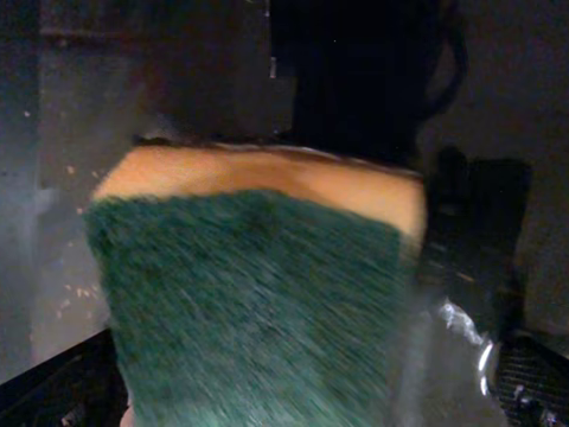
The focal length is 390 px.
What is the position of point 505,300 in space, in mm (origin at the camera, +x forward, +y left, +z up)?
(88, -53, -21)

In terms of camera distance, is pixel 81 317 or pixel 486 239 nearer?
pixel 486 239

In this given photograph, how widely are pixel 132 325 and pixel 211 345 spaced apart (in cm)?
1.5

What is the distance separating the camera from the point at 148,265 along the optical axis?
6.8cm

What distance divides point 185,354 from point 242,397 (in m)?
0.015

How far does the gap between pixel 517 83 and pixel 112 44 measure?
0.079 meters

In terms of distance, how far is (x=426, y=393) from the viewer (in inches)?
4.05

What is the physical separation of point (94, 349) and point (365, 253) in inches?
2.40

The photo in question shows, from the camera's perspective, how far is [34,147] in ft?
0.291

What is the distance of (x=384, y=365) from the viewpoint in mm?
71

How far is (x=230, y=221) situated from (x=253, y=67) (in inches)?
1.24

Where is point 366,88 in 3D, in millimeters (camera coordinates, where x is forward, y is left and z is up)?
(74, -16, 24)

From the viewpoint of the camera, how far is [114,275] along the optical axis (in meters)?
0.069

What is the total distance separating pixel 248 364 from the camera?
7.7 centimetres

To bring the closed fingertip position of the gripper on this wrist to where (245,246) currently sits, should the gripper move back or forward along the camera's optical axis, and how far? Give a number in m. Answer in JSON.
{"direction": "back", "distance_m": 0.028}

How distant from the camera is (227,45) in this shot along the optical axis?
7.5cm

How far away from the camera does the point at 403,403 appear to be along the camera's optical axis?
0.105 m

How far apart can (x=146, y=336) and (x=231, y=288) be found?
20 mm

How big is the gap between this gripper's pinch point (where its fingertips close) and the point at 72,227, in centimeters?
6.5

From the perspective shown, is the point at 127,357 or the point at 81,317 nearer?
the point at 127,357

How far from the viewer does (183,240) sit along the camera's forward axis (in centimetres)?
6.6

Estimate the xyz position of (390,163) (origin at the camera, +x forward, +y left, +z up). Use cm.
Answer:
(7.9, -2.2, 1.1)

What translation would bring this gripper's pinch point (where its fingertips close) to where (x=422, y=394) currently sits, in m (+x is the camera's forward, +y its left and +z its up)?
(0.008, -0.032, -0.016)

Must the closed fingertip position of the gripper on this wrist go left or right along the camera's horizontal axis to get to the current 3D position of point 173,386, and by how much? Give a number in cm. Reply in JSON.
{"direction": "left", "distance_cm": 2.9}
